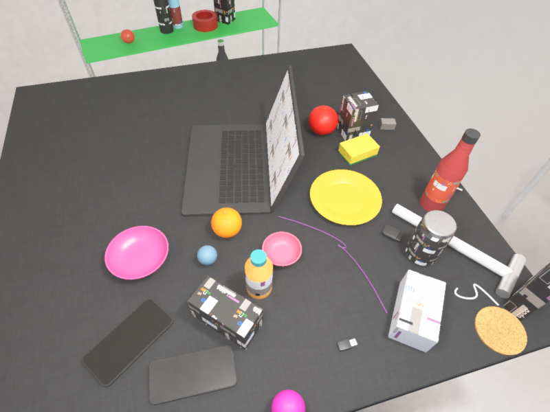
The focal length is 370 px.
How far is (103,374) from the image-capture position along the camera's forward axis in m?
0.664

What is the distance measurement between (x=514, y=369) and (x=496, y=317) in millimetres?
846

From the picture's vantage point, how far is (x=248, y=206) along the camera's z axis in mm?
900

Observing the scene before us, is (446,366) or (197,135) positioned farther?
(197,135)

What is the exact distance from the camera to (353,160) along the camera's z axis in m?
0.996

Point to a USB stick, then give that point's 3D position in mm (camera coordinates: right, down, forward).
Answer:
(346,345), at (137, 265, 708)

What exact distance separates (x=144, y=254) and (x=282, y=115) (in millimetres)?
461

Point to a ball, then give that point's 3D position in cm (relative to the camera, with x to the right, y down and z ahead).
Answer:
(207, 255), at (-14.2, 10.3, 78.2)

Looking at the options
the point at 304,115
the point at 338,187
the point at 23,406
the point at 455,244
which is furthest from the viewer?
the point at 304,115

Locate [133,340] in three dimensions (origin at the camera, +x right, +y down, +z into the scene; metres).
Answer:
(-0.268, 0.254, 0.702)

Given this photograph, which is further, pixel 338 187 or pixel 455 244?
pixel 338 187

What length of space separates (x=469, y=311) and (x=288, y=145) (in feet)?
1.691

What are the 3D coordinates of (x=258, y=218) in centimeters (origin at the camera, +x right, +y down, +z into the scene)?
(-3.9, 3.1, 89.3)

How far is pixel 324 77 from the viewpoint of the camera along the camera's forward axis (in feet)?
4.133

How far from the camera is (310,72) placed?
4.192 ft

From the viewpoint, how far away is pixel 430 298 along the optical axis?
71.2cm

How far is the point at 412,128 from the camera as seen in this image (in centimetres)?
111.0

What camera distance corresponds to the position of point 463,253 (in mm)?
838

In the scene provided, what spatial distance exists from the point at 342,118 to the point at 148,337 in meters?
0.743

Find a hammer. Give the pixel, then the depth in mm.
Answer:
[478, 256], 818 mm
